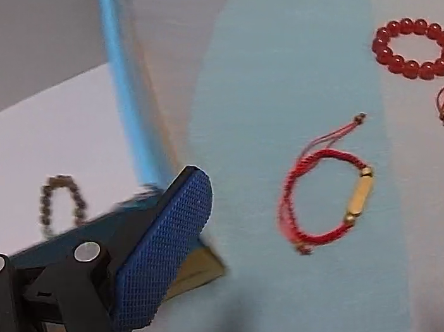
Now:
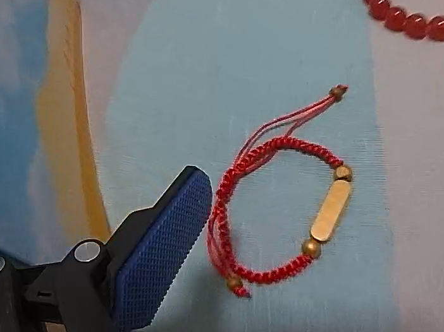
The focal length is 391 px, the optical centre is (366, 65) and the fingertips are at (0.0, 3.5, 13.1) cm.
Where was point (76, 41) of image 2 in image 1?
[150, 79]
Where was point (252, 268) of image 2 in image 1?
[311, 234]
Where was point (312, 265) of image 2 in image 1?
[350, 231]
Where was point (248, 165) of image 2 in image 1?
[303, 168]
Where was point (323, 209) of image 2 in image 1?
[355, 194]
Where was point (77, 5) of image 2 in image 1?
[141, 47]
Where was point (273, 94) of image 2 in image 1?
[313, 118]
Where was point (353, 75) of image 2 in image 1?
[369, 105]
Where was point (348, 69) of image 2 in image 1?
[365, 100]
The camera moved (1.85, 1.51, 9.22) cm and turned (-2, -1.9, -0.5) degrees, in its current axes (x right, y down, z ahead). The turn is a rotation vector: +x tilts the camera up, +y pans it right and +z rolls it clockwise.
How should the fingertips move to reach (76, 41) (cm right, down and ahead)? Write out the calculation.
Same point in image 1: (150, 79)
Lens distortion: too large to triangulate
Depth: about 20.2 cm
Right of the camera: about -18.8 cm
Down from the camera: about -1.5 cm
Offset = (right, down, depth) - fingertips = (-18.8, -1.5, 20.2) - (0.0, 3.5, 13.1) = (-18.8, -5.0, 7.1) cm
Between the fingers? no
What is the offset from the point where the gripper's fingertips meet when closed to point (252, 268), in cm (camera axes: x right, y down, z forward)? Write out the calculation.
Same point in image 1: (311, 234)
Lens distortion: too large to triangulate
Depth: about 13.8 cm
Right of the camera: about -4.6 cm
Down from the camera: about 8.2 cm
Offset = (right, down, depth) - fingertips = (-4.6, 8.2, 13.8) - (0.0, 3.5, 13.1) = (-4.6, 4.7, 0.7) cm
Between the fingers? no
